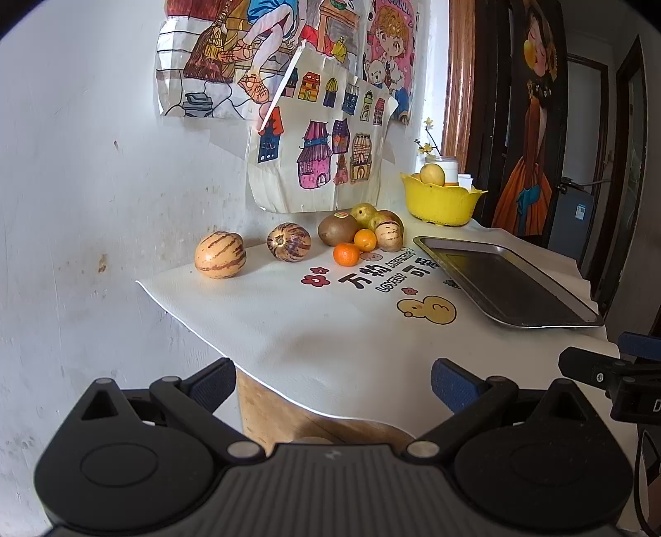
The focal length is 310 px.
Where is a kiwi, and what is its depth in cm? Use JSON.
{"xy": [337, 228], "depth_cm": 43.3}
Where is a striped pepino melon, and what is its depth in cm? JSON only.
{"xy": [220, 255], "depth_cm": 29.0}
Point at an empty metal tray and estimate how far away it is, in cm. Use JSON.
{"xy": [508, 284], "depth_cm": 38.8}
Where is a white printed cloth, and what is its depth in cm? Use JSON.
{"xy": [330, 322], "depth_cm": 26.4}
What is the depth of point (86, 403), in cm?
6.4
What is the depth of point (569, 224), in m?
1.52
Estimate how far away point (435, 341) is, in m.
0.25
